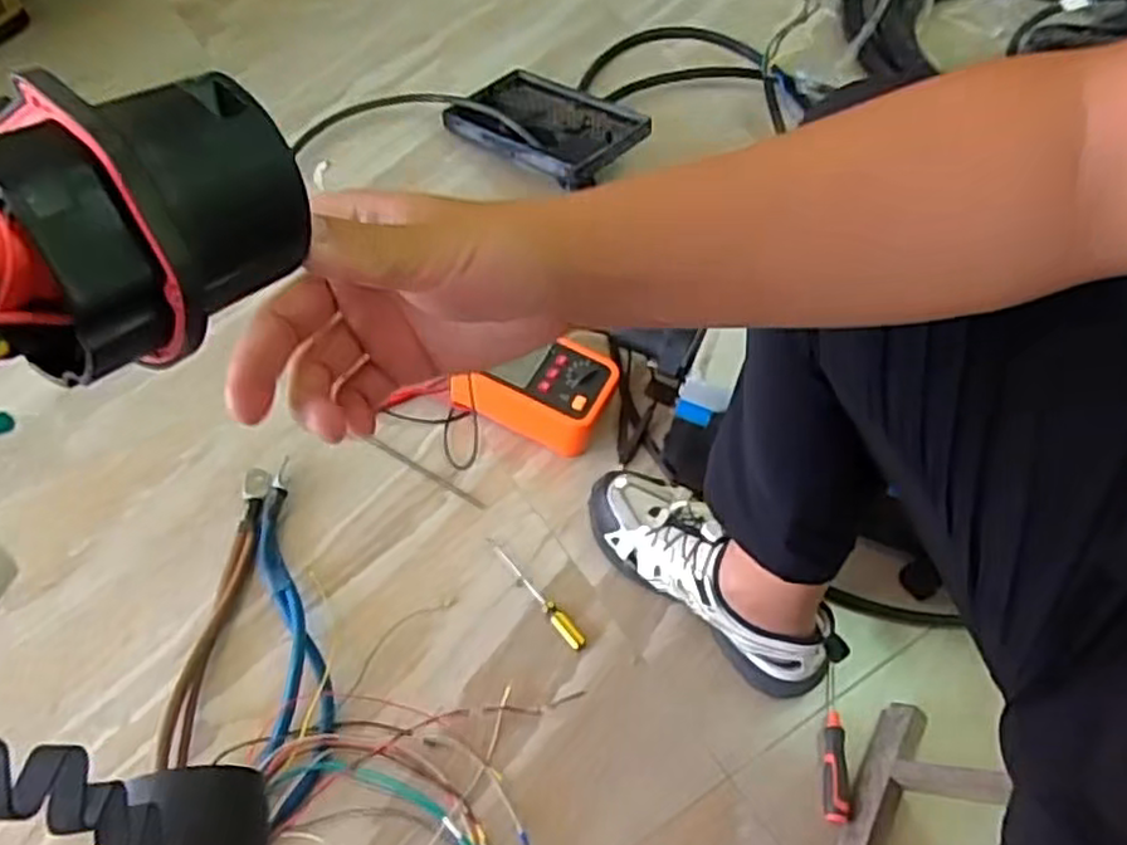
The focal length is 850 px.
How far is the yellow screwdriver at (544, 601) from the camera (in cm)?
83.4
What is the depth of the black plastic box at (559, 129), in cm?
116.3
